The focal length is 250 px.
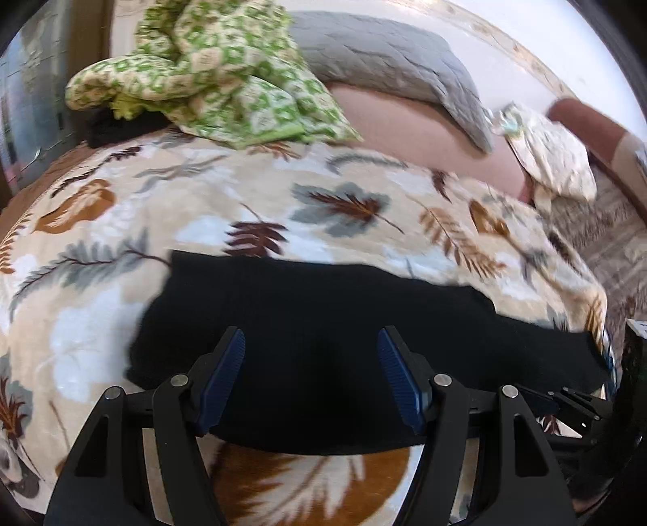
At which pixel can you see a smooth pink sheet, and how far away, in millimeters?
(425, 130), 503 millimeters

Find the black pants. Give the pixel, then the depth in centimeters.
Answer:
(324, 344), 15.4 centimeters

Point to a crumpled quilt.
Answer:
(210, 77)

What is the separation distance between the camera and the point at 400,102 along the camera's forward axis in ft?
1.577

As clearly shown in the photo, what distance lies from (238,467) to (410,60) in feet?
2.238

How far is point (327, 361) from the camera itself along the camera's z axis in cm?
14.8

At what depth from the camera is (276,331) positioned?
0.153 meters

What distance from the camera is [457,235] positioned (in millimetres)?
337

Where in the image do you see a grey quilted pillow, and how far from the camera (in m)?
[388,61], 0.389 m

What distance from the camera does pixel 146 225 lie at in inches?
7.91

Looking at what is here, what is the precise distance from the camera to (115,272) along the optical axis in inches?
6.79

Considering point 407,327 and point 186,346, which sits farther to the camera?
point 407,327

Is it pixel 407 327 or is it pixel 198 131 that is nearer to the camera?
pixel 407 327

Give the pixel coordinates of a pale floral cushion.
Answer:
[562, 162]

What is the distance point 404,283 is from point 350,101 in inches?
19.46

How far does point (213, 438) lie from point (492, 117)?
0.856m

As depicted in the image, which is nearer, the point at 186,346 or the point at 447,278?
the point at 186,346

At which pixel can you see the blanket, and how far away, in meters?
[202, 194], 0.234 meters

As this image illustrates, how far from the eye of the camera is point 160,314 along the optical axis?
13.8 centimetres

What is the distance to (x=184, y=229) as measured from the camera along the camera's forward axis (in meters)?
0.207

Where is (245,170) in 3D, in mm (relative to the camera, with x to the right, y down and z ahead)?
(-93, -135, 331)

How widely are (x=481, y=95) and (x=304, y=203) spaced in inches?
34.46

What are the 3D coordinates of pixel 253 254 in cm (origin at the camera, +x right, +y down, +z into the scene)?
(-5.4, -0.9, 23.1)
